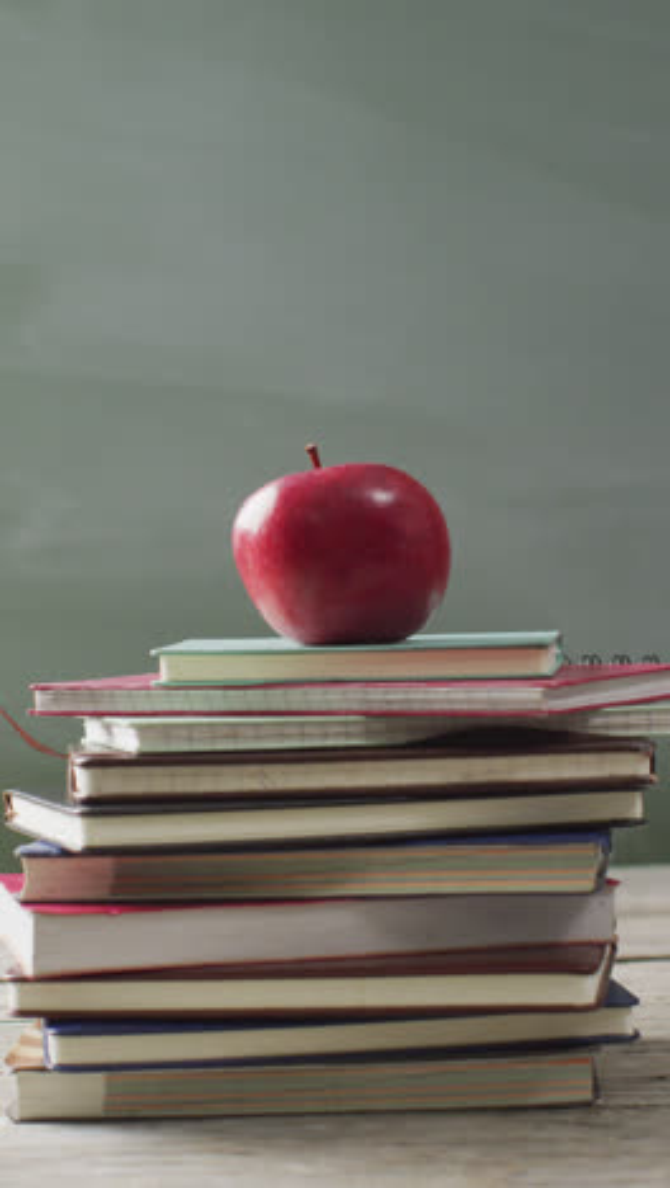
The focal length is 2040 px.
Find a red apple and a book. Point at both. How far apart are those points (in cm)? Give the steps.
Red apple: at (343, 554), depth ≈ 76.4 cm
Book: at (321, 871), depth ≈ 72.2 cm
Difference across the image ≈ 11.4 cm
Depth difference = 76.4 - 72.2 = 4.2 cm
Total distance = √(difference across the image² + depth difference²) = √(11.4² + 4.2²) = 12.1 cm
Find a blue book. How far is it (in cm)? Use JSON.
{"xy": [328, 1036], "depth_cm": 71.9}
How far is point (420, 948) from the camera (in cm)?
72.1
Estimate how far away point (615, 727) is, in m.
0.733
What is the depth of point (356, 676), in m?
0.723
